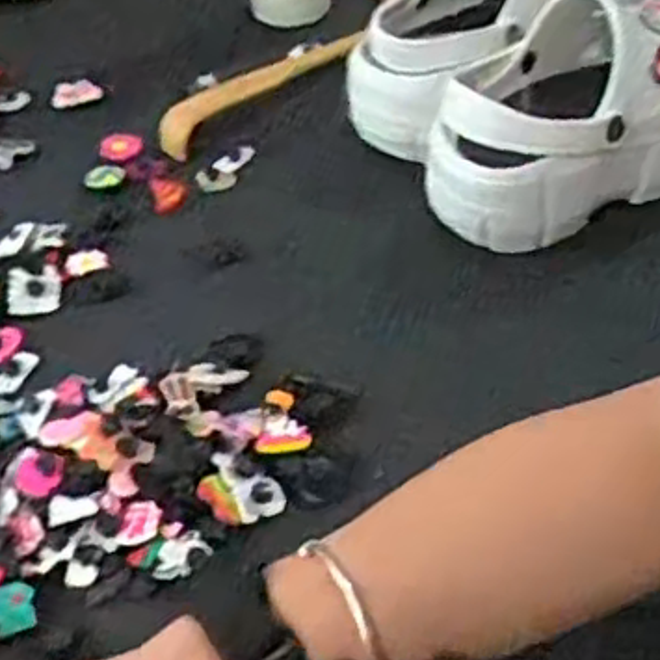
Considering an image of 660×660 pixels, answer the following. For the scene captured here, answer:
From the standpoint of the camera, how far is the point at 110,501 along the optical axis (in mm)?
509

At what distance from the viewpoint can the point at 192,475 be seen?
1.709 ft

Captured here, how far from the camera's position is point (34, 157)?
2.474 ft

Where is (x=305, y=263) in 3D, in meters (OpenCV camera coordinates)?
(-0.016, -0.043, 0.681)

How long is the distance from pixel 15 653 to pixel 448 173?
355mm

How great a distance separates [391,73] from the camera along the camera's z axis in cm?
68.6

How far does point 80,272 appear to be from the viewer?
2.174ft

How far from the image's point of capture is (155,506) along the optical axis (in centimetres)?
50.8

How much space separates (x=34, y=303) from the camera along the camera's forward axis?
63.6 centimetres

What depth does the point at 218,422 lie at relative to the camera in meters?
0.545

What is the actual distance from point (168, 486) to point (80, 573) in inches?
2.31

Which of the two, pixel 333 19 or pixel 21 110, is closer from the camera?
pixel 21 110

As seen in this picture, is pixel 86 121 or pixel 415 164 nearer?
pixel 415 164

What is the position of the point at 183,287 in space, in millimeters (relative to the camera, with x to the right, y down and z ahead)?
(-93, -27, 663)

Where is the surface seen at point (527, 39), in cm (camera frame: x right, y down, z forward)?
(12.4, -18.3, 66.0)

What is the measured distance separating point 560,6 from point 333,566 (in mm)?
415

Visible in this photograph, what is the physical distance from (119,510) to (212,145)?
31.6 cm

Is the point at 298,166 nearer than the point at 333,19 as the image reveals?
Yes

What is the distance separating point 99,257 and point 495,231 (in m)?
0.251

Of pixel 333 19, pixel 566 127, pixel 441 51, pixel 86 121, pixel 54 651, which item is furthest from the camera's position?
pixel 333 19

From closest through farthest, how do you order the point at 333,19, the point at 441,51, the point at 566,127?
1. the point at 566,127
2. the point at 441,51
3. the point at 333,19

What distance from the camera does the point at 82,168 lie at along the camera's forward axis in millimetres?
739

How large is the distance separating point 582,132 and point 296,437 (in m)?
0.247
